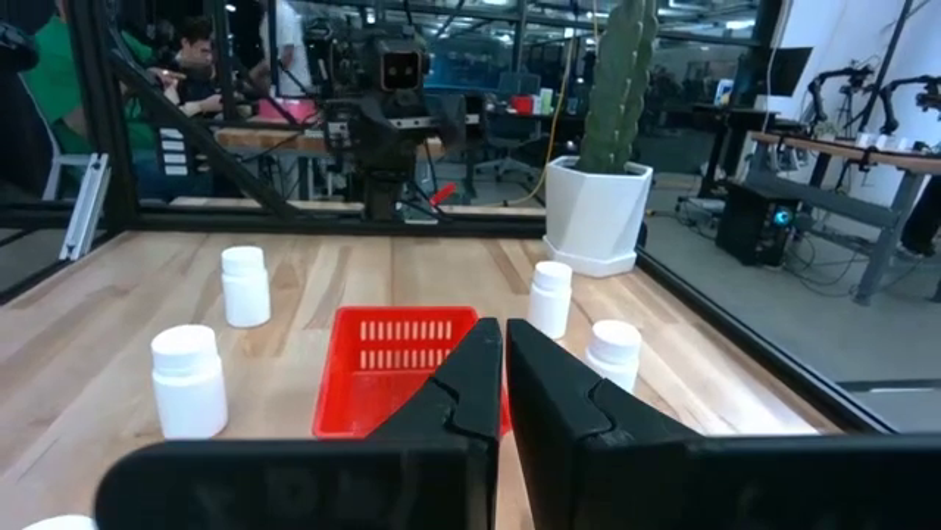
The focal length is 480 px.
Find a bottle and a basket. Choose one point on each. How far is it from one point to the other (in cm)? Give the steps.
Bottle: pixel (550, 289), depth ~ 46.1 cm
Basket: pixel (393, 343), depth ~ 39.9 cm
Offset across the image ~ 14.7 cm
Depth offset = 46.1 - 39.9 = 6.2 cm
Distance = sqrt(offset across the image**2 + depth offset**2) = sqrt(14.7**2 + 6.2**2) = 16.0 cm
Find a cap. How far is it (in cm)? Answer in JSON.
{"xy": [184, 351], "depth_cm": 29.4}
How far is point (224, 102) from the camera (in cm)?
169.3
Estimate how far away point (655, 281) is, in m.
0.645
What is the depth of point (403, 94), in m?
0.534
